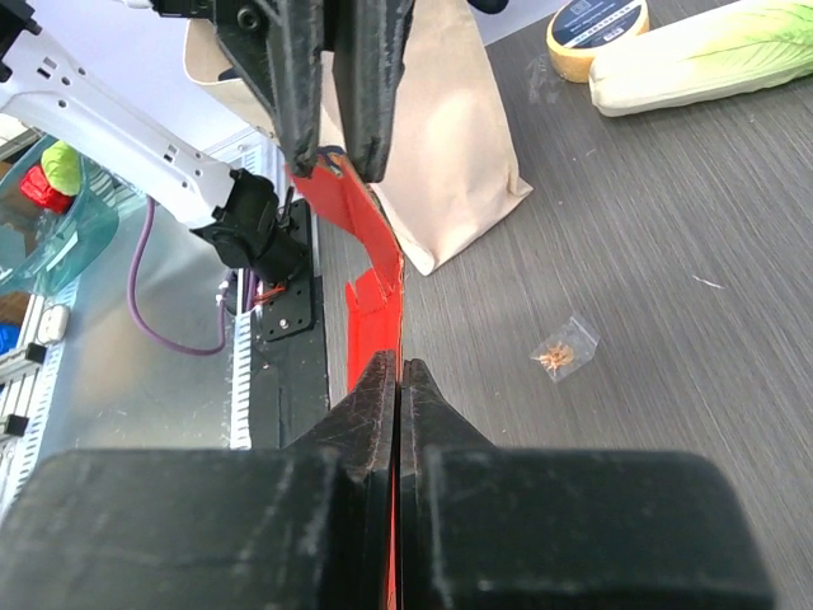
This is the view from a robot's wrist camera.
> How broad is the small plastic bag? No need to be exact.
4 cm.
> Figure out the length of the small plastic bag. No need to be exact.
6 cm.
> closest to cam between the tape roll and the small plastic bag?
The small plastic bag.
